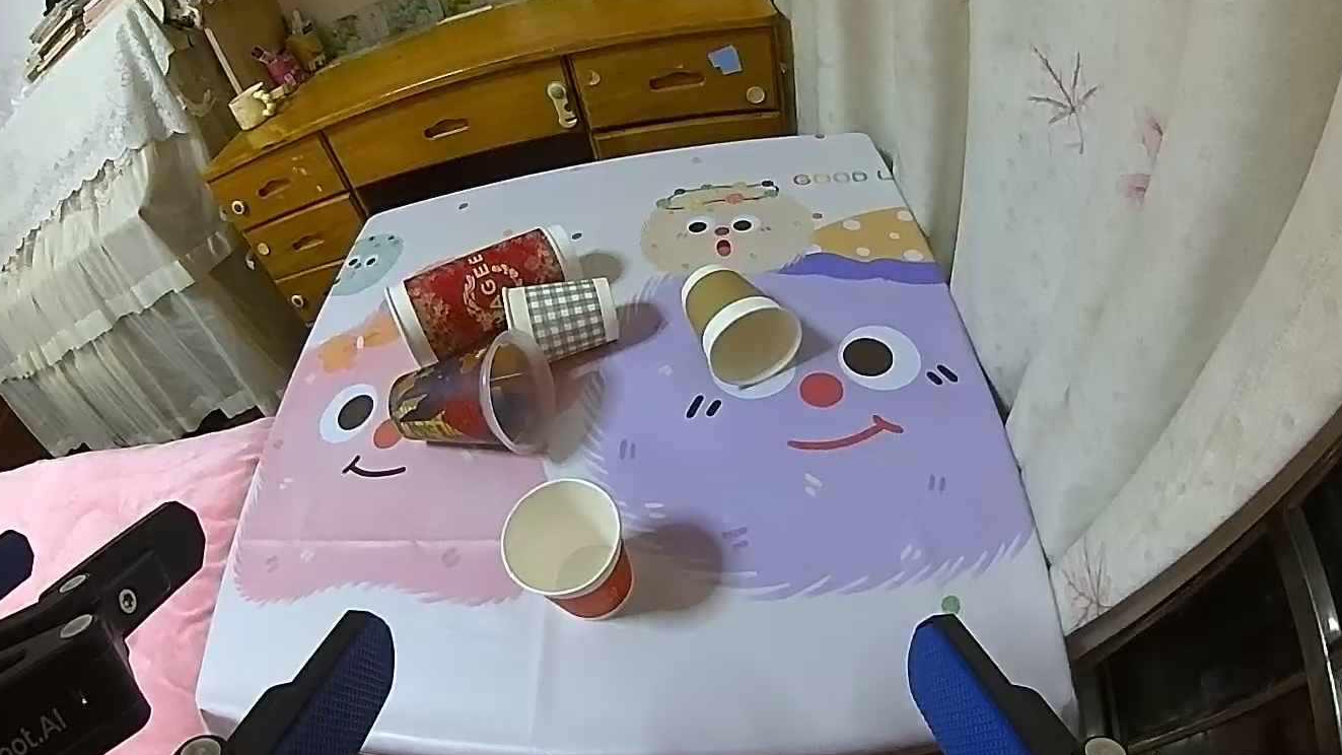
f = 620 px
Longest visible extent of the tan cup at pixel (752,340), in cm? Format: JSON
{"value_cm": 10.2}
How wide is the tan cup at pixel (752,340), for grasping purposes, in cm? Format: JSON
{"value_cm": 6.6}
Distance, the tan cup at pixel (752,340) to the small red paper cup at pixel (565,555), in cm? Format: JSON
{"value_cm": 22.5}
